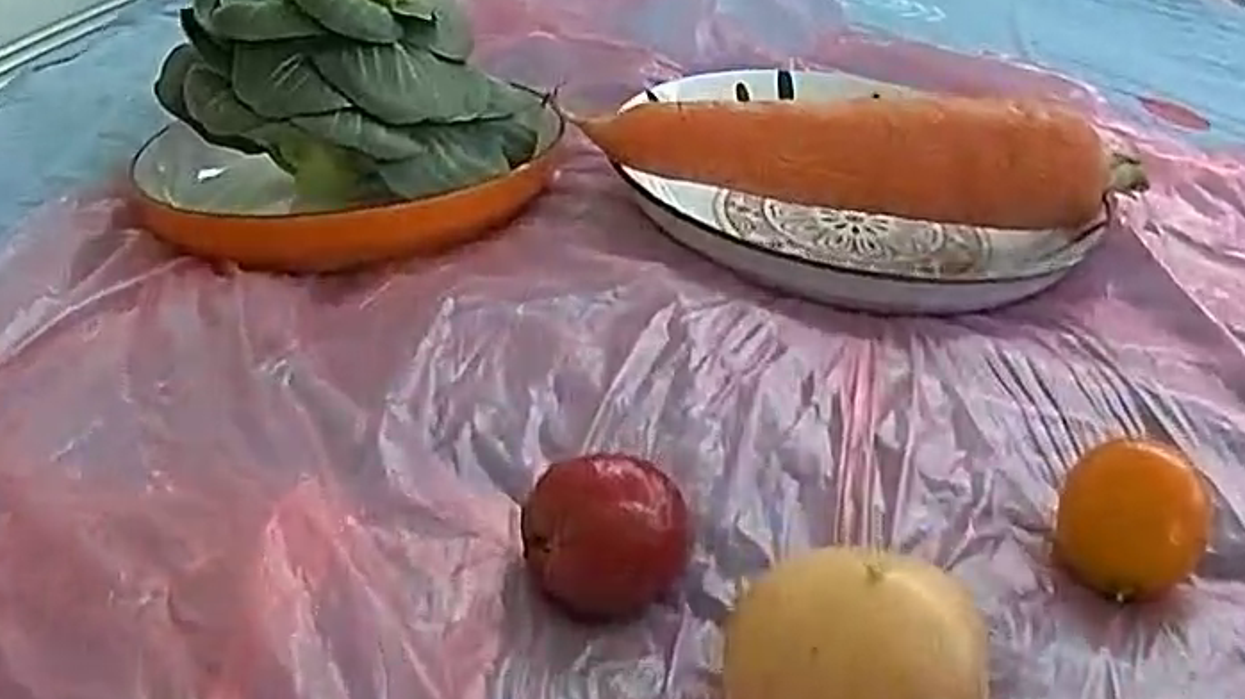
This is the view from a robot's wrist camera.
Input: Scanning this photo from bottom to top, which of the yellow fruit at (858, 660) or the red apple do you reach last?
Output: the red apple
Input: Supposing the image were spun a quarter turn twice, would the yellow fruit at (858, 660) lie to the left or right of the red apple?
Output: left
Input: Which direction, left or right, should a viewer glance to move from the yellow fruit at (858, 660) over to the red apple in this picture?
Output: left
